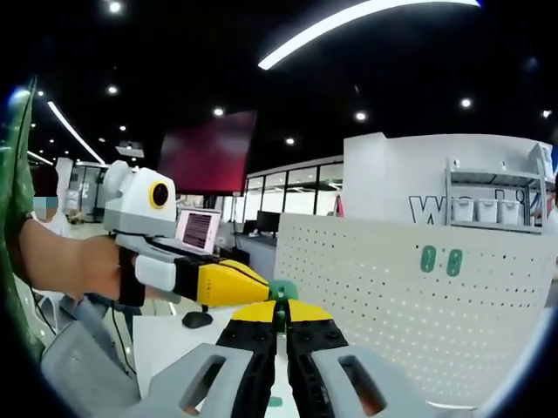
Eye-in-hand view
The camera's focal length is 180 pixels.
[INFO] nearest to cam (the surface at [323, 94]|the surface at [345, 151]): the surface at [323, 94]
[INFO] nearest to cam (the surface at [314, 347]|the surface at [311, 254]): the surface at [314, 347]
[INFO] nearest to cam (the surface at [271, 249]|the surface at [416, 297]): the surface at [416, 297]
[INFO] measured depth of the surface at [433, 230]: 227 mm
